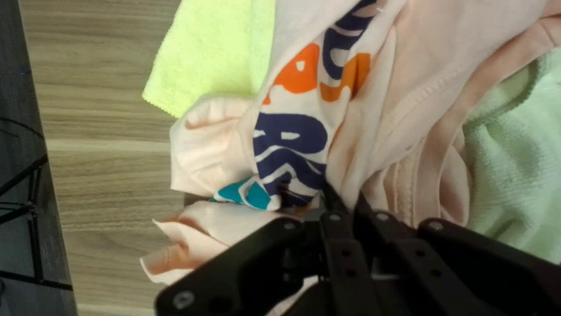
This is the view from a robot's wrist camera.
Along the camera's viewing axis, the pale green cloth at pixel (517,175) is 0.171m out.
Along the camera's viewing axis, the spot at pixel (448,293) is 0.079m out.
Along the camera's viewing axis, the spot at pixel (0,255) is 1.241m out.
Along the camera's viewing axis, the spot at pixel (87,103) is 0.264m out.
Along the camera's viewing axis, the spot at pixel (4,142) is 1.126m out.
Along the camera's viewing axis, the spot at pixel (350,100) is 0.165m out.
